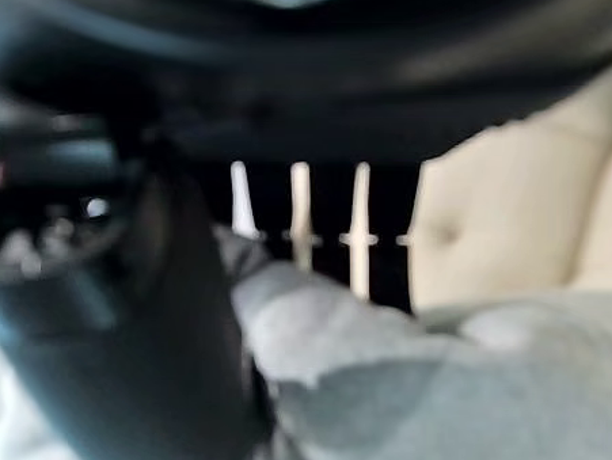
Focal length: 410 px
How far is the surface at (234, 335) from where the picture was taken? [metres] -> 0.08 m
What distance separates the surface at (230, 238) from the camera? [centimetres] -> 11 cm
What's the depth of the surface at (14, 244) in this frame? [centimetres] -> 6 cm
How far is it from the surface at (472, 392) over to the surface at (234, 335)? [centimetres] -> 6 cm
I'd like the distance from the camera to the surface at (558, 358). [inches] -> 4 in
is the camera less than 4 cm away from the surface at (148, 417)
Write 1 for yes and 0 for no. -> 0
